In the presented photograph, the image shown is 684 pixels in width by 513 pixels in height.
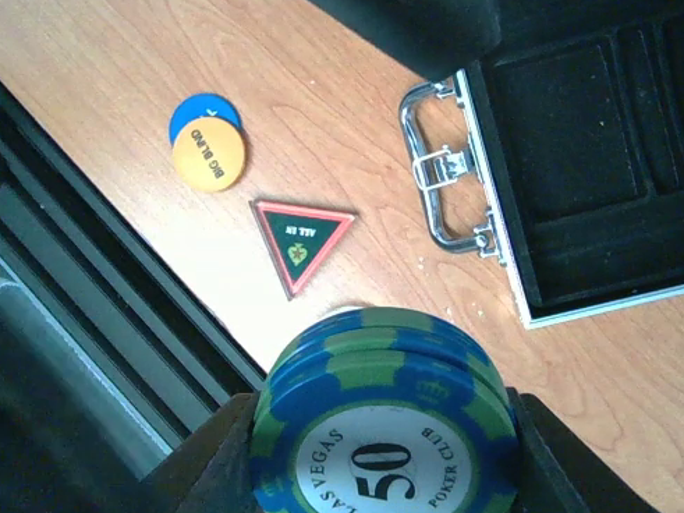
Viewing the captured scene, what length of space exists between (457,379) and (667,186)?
0.296m

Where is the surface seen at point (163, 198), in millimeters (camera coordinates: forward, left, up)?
(370, 119, 39)

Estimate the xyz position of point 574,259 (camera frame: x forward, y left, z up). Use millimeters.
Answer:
(318, -139, -2)

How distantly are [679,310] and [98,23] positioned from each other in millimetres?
417

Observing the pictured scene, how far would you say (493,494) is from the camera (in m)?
0.079

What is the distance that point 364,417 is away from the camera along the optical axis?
75 mm

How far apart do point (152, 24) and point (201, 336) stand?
0.211m

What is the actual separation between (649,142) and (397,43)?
0.277 metres

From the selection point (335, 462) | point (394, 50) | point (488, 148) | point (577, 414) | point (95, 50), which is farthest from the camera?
point (95, 50)

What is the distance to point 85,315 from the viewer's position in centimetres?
39.2

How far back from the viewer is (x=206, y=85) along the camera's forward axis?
35.7 centimetres

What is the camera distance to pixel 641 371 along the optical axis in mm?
329

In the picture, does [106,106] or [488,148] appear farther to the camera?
[106,106]

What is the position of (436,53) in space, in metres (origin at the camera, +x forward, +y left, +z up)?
(0.088, -0.016, 0.034)

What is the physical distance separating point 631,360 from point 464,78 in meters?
0.200

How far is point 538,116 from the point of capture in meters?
0.316

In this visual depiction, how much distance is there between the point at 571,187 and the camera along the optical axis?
0.317 meters

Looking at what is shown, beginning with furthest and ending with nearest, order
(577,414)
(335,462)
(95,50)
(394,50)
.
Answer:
(95,50) > (577,414) > (394,50) > (335,462)

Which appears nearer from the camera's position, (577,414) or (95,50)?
(577,414)

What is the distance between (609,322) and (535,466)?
29.4 cm

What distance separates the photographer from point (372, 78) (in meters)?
0.339

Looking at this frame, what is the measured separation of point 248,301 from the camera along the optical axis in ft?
1.206

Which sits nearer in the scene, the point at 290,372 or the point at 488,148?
the point at 290,372
